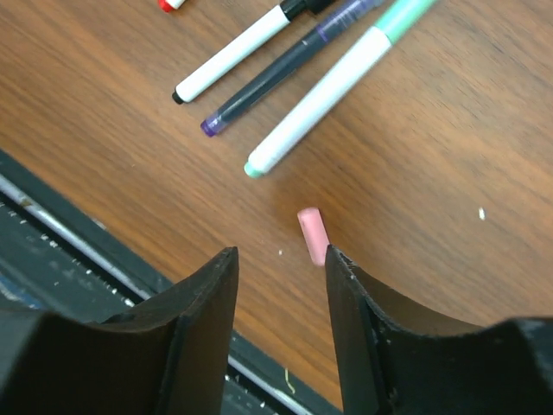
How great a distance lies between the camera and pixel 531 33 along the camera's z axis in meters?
0.145

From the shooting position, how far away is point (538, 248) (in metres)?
0.175

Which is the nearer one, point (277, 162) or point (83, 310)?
point (277, 162)

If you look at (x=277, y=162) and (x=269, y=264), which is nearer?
(x=277, y=162)

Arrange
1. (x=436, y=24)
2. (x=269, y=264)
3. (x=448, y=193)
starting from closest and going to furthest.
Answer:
(x=436, y=24) < (x=448, y=193) < (x=269, y=264)

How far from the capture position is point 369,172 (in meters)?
0.179

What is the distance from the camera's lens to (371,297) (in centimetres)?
8.8

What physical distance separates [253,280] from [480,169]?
14.3 centimetres

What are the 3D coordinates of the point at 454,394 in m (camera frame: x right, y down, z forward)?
(0.021, 0.022, 0.041)

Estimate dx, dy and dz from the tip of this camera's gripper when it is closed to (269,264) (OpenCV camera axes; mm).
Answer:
(-7, 14, 62)

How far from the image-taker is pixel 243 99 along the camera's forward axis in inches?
6.77

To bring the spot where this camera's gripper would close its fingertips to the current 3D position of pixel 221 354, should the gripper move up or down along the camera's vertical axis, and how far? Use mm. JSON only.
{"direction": "down", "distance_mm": 28}

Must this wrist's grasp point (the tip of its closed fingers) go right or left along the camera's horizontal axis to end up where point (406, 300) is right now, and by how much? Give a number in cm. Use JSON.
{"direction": "right", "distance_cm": 3.3}

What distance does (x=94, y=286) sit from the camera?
245mm

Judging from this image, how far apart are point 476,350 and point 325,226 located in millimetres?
158

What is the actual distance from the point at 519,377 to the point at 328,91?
5.92 inches

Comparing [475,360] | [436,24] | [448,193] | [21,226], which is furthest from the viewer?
[21,226]

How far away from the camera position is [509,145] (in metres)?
0.161

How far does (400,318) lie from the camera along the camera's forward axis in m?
0.073

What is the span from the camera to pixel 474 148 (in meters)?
0.165

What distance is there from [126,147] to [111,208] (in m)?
0.045

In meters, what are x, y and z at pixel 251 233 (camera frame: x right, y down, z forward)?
(-0.019, 0.012, 0.206)

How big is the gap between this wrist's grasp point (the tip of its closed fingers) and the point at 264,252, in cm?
6.0

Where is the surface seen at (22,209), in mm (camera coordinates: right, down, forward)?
(-185, -2, 237)

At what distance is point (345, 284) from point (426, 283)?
11.7cm

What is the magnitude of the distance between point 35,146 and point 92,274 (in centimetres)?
9.4

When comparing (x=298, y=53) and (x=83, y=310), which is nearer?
(x=298, y=53)
